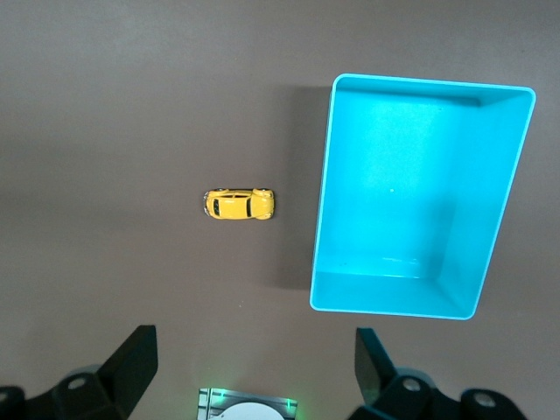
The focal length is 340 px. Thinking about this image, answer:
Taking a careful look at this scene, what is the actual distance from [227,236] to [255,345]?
0.222 meters

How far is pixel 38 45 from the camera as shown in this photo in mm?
482

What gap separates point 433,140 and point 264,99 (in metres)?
0.262

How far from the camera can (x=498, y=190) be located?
0.411 m

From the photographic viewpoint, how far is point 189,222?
56.1 centimetres

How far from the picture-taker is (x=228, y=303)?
0.606 meters

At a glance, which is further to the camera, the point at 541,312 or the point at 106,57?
the point at 541,312

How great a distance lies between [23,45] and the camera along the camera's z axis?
0.483 m

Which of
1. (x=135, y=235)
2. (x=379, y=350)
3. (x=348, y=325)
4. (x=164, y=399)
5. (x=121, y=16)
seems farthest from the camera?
(x=164, y=399)

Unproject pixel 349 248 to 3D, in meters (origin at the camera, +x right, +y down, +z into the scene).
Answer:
(0.113, 0.061, 0.567)

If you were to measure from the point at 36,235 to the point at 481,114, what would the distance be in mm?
733

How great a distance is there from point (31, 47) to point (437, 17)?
1.890ft

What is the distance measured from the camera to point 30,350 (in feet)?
2.120

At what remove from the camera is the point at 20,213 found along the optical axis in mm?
561

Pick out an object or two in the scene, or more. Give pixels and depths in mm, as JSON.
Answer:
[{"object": "turquoise bin", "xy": [390, 293], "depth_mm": 525}, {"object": "yellow beetle car", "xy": [238, 206], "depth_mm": 513}]

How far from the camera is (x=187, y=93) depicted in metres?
0.499

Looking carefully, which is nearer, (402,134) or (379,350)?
(379,350)

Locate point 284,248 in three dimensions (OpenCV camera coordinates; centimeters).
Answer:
(0.5, 6.2, 57.2)
